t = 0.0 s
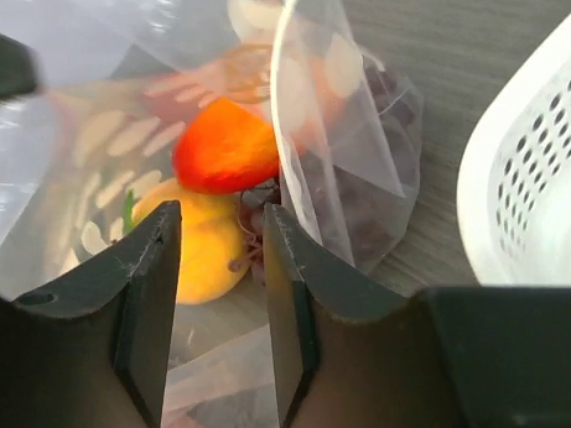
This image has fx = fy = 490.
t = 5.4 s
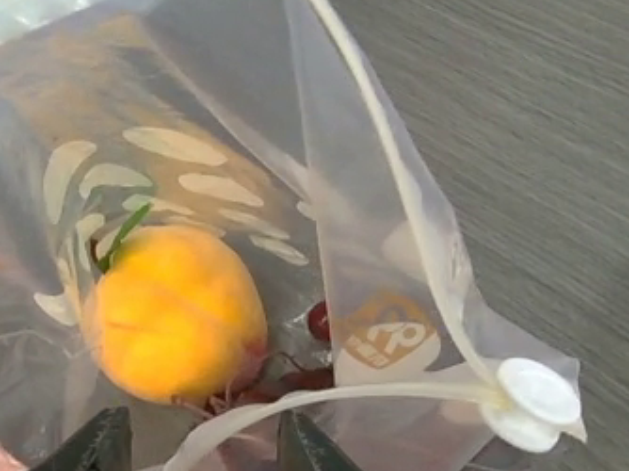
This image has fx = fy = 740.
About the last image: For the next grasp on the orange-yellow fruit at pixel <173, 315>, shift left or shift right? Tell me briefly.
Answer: Left.
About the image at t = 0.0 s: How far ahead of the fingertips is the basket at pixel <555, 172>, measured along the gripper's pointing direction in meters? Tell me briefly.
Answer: 0.068 m forward.
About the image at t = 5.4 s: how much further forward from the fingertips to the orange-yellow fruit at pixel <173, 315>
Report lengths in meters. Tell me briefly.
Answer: 0.112 m ahead.
